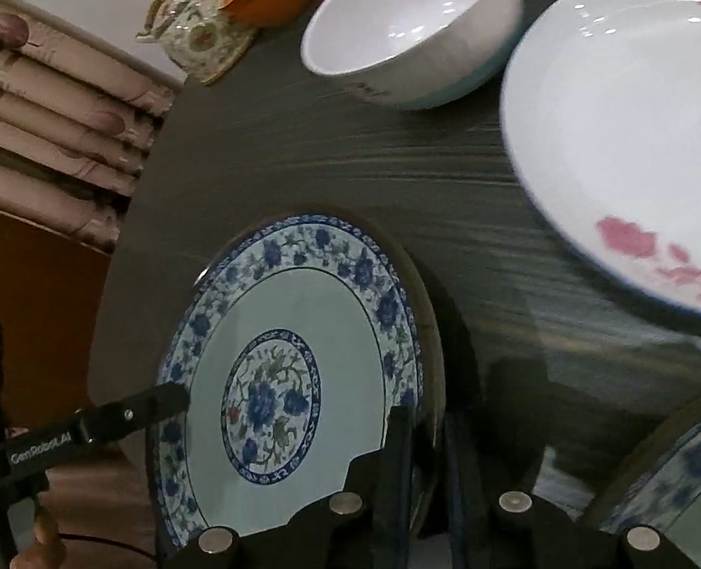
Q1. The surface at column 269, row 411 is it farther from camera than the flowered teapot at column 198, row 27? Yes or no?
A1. No.

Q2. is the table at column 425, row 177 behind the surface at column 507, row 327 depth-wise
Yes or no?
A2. Yes.

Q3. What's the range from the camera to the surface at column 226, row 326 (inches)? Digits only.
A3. 8.9

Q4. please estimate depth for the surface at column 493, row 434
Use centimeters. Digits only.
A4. 14.5

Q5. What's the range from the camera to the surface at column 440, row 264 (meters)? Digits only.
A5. 0.180

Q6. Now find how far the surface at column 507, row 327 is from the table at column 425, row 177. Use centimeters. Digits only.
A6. 8.6

